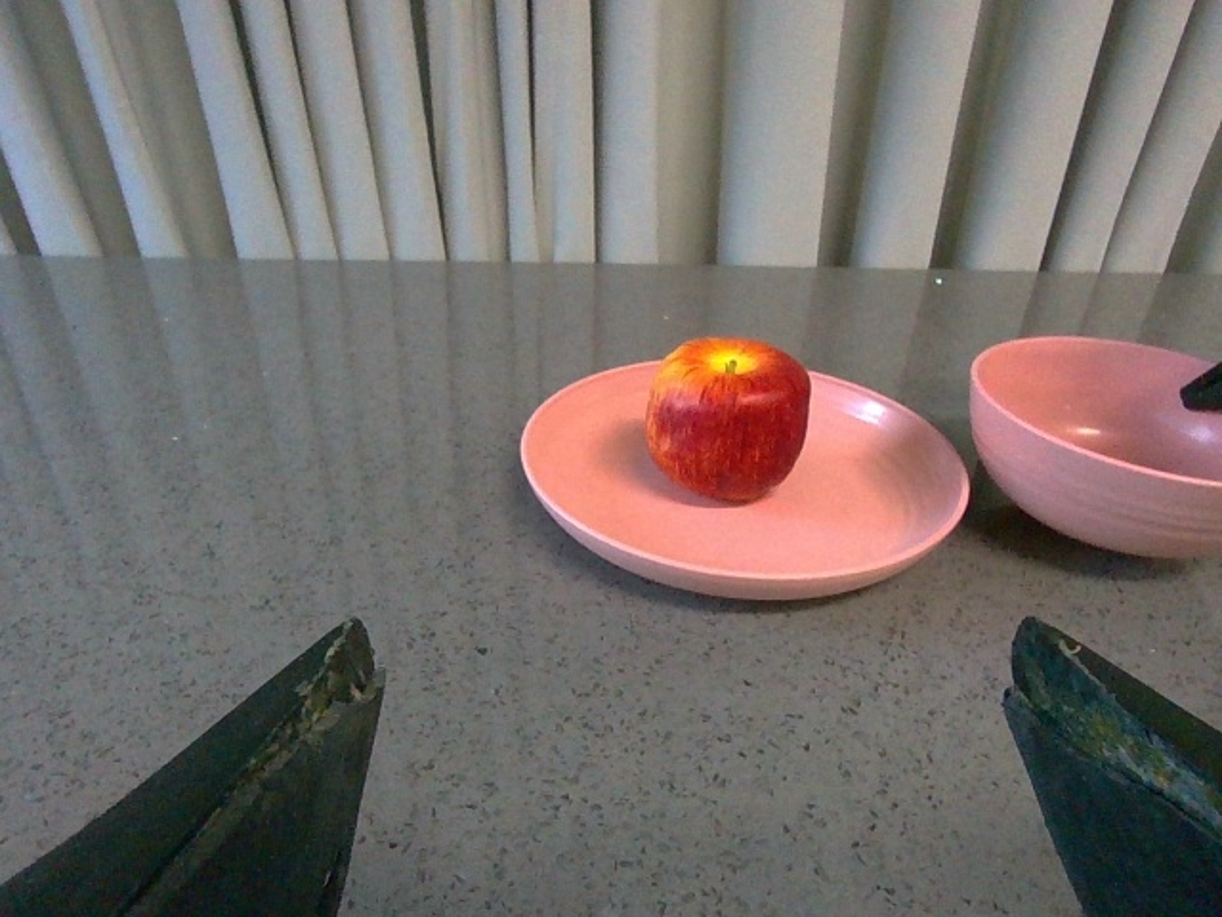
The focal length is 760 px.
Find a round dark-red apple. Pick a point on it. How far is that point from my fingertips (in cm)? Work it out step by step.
Where the fingertips would meet: at (677, 630), depth: about 10.2 cm
Round dark-red apple: at (728, 419), depth: about 30.6 cm
Ahead = object depth - fingertip depth = 30.6 - 10.2 = 20.4 cm
Right of the fingertips: about 3.8 cm
Down from the fingertips: about -4.1 cm
Straight-line distance = sqrt(ahead^2 + right^2 + down^2) = sqrt(20.4^2 + 3.8^2 + (-4.1)^2) = 21.2 cm
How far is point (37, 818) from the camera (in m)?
0.21
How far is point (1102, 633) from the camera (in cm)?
28.1
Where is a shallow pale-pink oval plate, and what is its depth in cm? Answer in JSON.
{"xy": [841, 524], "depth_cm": 33.2}
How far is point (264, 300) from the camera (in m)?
0.61
